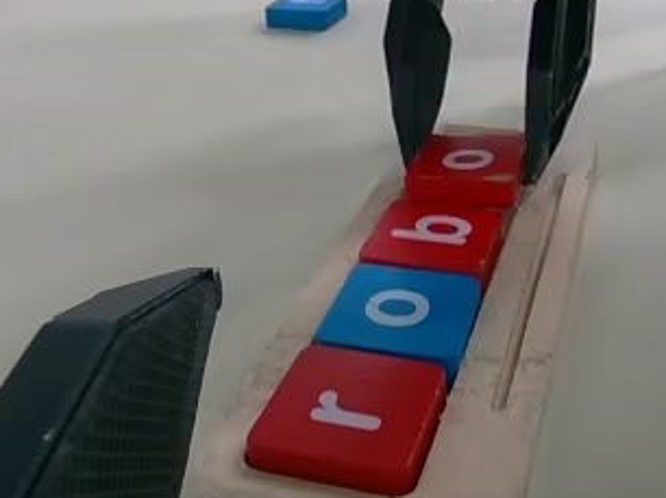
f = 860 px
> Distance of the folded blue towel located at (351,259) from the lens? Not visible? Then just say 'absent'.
absent
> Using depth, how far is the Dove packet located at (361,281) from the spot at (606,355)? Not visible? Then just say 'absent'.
absent
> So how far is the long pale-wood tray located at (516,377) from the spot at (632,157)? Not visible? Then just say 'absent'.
125 mm.
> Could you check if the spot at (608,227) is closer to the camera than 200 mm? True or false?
False.
